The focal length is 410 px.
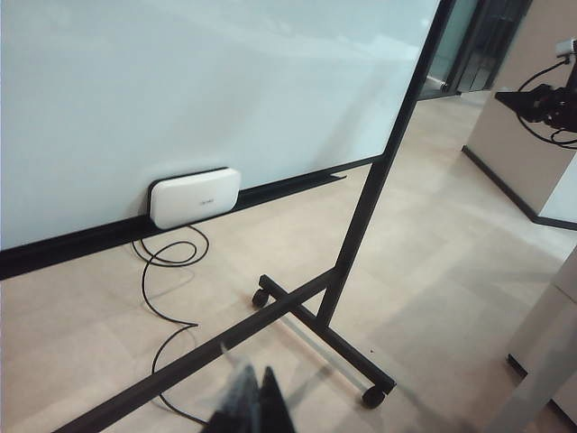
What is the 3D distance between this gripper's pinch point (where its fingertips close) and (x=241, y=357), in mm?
1166

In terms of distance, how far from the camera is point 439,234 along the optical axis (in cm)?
211.9

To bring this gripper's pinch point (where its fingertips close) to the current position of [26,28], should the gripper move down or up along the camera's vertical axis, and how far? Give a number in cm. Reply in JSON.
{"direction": "up", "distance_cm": 18.8}

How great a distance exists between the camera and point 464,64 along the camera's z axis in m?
4.378

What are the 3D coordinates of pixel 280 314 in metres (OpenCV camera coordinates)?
(-0.035, 0.221, 0.931)

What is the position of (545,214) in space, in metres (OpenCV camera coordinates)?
(1.508, -0.020, 2.486)

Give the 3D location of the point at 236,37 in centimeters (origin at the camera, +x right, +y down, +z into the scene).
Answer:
(-6.9, -20.7, 47.3)

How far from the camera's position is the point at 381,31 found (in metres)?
0.677

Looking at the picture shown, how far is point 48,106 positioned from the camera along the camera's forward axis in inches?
14.35

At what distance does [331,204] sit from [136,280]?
110.8 cm

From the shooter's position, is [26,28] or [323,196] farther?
[323,196]

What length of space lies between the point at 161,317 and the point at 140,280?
0.181 metres

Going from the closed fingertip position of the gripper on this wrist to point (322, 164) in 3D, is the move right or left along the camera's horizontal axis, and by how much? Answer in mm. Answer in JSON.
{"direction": "right", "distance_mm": 57}

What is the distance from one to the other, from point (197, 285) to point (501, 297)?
1.268m

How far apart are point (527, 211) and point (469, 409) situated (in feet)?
5.760

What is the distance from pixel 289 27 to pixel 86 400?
3.156 ft

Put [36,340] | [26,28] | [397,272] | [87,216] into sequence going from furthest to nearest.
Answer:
[397,272] > [36,340] > [87,216] > [26,28]

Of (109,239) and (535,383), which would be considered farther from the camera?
(535,383)

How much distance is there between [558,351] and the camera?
873 mm

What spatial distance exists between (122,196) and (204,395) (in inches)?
30.28

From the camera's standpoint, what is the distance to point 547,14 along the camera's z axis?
2.582 metres

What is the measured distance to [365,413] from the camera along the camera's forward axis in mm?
1126

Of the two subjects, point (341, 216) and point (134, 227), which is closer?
point (134, 227)

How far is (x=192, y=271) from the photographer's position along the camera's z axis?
4.779 ft

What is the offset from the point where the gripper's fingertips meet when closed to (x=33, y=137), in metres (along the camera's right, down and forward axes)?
(-0.226, -0.110, 0.274)

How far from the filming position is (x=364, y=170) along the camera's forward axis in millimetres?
2679

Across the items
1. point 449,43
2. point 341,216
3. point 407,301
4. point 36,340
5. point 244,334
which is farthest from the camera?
point 449,43
